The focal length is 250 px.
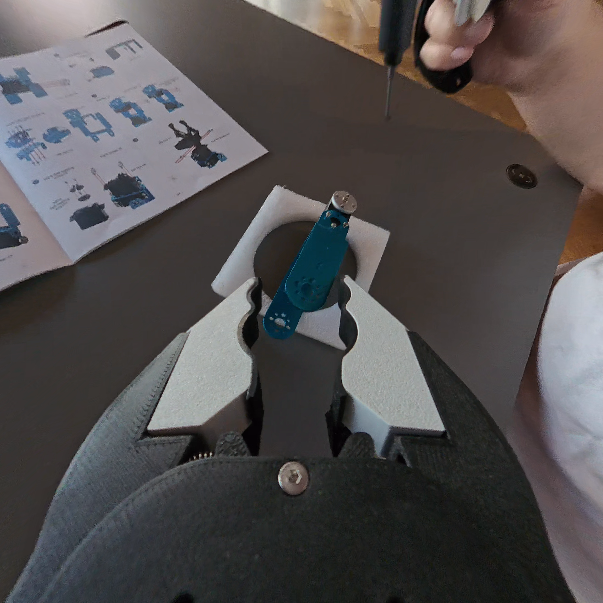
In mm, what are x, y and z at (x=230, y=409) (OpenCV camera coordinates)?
(-19, 29, 68)

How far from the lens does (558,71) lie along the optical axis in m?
0.20

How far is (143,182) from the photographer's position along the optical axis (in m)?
0.24

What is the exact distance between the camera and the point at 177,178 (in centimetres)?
24.9

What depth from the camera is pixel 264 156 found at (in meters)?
0.27

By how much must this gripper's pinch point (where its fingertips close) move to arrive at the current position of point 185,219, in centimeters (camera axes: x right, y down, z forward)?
(-10.6, -6.1, 8.0)

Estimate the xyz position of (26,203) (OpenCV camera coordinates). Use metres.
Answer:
(-0.243, -0.087, 0.223)

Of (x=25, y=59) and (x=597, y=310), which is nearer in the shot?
(x=597, y=310)

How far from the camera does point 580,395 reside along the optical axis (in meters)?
0.19

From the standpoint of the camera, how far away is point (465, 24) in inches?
6.31

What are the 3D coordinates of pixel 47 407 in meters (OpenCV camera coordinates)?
(-0.173, 0.072, 0.172)

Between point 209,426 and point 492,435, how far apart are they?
2.73 inches

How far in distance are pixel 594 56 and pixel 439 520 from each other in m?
0.33

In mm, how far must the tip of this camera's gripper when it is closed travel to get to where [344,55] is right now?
377

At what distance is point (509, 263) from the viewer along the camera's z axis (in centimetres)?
24.2

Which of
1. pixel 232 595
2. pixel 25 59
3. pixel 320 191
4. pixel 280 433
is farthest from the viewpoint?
pixel 25 59

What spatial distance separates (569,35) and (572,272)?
0.570ft

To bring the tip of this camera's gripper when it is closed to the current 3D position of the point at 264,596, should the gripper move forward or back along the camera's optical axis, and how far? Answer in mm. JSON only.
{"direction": "back", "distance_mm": 115}

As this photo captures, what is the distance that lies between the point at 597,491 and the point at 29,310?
45.0 cm

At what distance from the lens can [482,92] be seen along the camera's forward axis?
2126 millimetres

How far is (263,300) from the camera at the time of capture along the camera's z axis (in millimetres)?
202

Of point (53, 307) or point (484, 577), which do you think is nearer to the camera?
point (484, 577)

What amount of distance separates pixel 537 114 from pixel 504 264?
0.461ft

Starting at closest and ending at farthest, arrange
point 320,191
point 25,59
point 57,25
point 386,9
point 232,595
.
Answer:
1. point 232,595
2. point 386,9
3. point 320,191
4. point 25,59
5. point 57,25

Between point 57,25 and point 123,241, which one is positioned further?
point 57,25

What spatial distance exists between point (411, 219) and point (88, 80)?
15.47 inches

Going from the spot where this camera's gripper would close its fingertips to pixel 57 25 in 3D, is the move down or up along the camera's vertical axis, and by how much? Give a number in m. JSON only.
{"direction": "up", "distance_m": 0.333}
